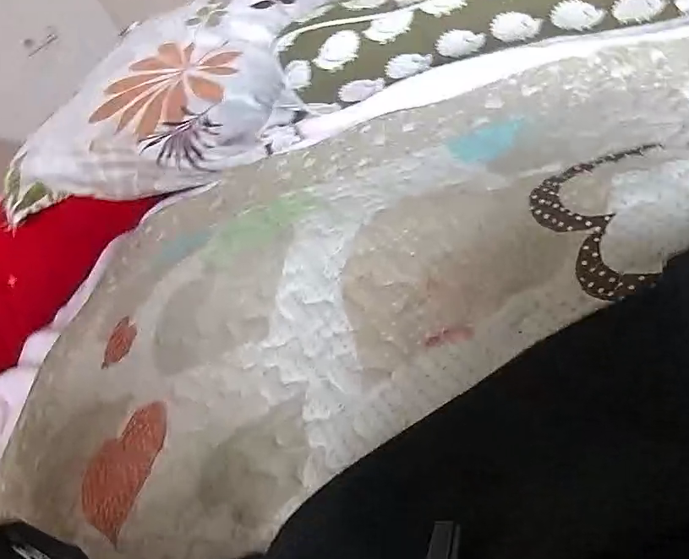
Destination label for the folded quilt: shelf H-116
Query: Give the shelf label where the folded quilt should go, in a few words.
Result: Shelf H-116
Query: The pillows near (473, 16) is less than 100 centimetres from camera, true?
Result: yes
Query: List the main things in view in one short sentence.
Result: A patterned beige quilt, a white floral pillow, a green and white patterned item, red fabric and a large black area are in view.
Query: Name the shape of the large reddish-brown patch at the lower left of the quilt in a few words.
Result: A heart shape
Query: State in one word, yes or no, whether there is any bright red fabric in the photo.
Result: Yes
